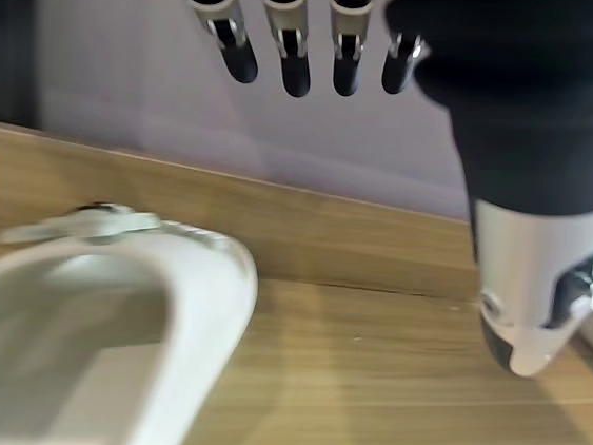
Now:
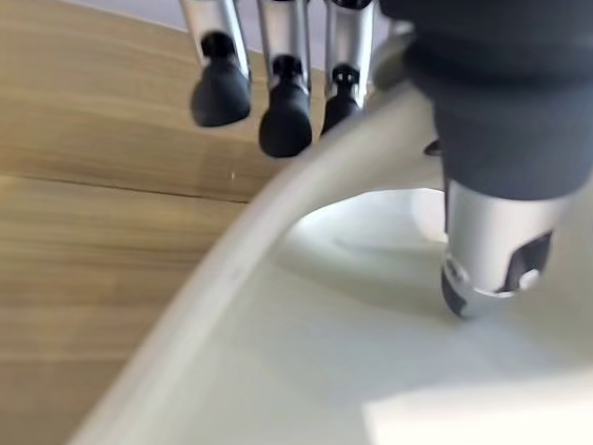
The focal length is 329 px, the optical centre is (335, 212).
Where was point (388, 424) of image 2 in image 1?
out of view
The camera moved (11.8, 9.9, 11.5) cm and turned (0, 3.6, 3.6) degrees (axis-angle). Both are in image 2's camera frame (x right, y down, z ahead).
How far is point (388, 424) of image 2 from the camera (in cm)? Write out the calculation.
Same point in image 1: out of view, so can't triangulate
Estimated depth ≈ 10.5 cm
